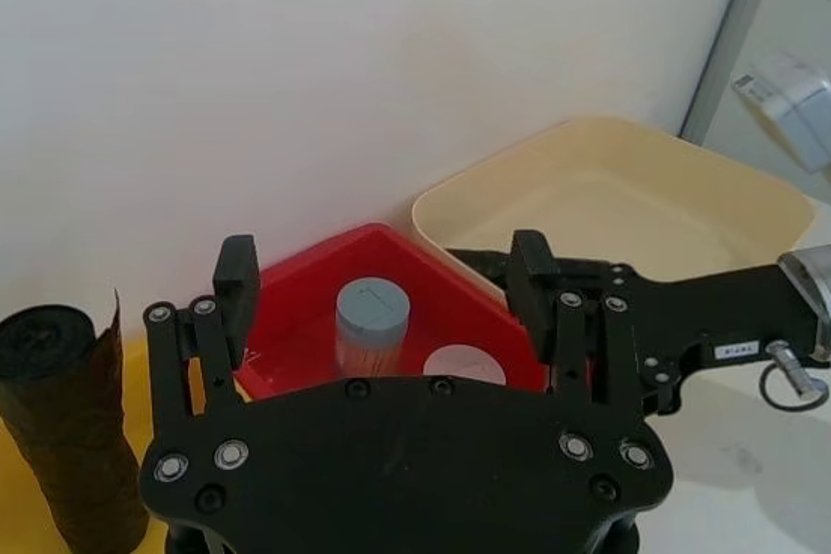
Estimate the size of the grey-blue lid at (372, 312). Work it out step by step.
Actual size ~ 4.8 cm
Edges: (338, 310), (408, 315)
Size in the image = sqrt((408 - 338)**2 + (315 - 310)**2) = 70 px
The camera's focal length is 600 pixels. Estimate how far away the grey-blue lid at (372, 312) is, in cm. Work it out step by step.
Depth = focal length * actual size / size in the image = 600 * 4.8 / 70 = 41.1 cm
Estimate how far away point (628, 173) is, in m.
0.754
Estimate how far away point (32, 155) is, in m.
0.299
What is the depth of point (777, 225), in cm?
64.1
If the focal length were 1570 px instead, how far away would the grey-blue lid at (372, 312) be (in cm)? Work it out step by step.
Depth = focal length * actual size / size in the image = 1570 * 4.8 / 70 = 107.7 cm
